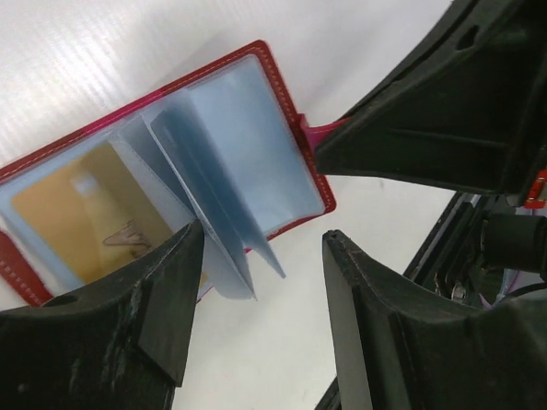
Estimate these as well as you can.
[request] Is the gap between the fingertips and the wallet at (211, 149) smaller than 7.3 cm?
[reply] yep
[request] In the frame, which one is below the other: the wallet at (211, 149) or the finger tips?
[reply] In the frame, the finger tips are below the wallet at (211, 149).
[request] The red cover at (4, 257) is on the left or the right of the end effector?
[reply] Left for the red cover at (4, 257).
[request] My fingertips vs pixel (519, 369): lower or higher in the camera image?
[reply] The fingertips are higher in the camera image.
